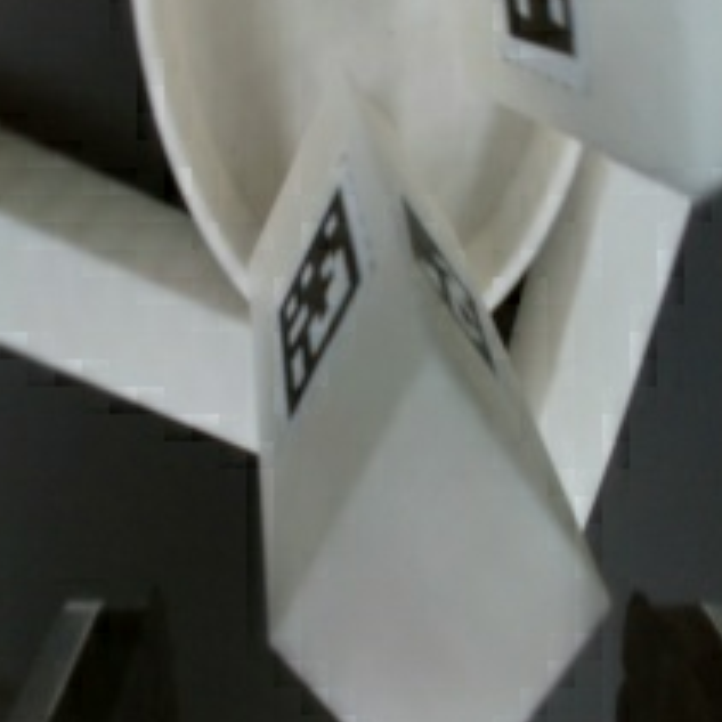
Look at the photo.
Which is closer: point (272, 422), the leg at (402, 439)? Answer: The leg at (402, 439)
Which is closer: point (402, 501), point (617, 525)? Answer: Point (402, 501)
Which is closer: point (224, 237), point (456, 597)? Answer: Point (456, 597)
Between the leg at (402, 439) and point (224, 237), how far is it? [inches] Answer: About 3.0 inches
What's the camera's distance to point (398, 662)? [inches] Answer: About 3.5 inches
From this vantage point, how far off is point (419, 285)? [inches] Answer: About 3.5 inches
